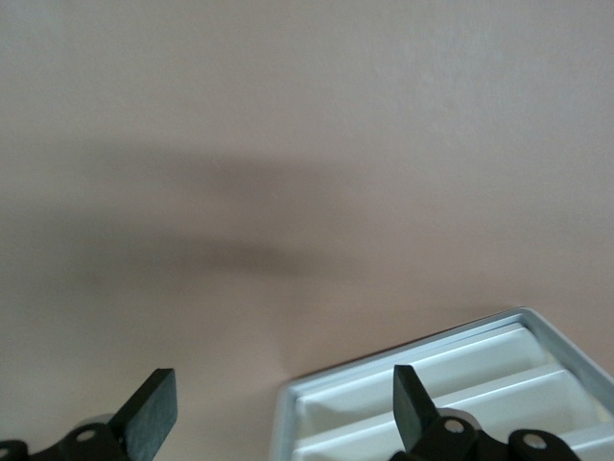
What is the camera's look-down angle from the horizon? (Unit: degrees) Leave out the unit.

72

